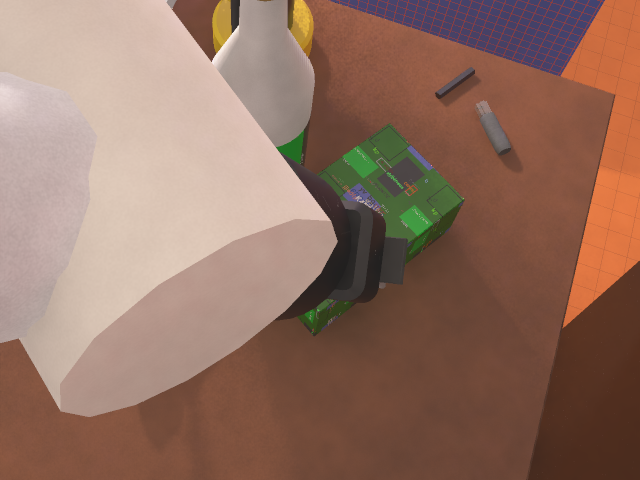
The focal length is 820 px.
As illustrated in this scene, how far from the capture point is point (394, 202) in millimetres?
689

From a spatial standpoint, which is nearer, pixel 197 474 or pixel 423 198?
pixel 197 474

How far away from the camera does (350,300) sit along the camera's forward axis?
1.187 feet

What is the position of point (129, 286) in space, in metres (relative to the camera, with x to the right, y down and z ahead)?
(-0.044, 0.011, 0.189)

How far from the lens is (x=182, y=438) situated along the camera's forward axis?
0.658 meters

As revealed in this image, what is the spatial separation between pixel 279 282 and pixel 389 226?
44.4 cm

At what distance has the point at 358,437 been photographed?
669 millimetres

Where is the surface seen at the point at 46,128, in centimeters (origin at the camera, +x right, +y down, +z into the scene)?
(-6.5, -2.6, 19.3)

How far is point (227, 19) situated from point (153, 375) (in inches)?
23.81

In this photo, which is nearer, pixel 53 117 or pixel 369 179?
pixel 53 117

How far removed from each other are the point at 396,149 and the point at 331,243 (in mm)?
480

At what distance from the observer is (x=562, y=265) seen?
74.8 centimetres

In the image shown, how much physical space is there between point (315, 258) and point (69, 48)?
0.295 feet

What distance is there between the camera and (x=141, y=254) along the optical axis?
19.0 cm

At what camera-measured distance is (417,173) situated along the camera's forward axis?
702 millimetres

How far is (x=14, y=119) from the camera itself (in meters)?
0.189

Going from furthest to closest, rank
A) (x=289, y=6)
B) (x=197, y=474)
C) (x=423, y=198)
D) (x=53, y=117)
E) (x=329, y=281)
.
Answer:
(x=289, y=6) → (x=423, y=198) → (x=197, y=474) → (x=329, y=281) → (x=53, y=117)

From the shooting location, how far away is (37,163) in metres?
0.187

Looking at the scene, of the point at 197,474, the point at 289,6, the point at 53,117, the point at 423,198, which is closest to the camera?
the point at 53,117

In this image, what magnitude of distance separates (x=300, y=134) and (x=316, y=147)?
16.9 cm

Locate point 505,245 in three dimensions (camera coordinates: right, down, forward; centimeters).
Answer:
(17.1, 0.5, 75.2)

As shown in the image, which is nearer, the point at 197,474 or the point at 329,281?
the point at 329,281

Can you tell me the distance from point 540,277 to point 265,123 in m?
0.316
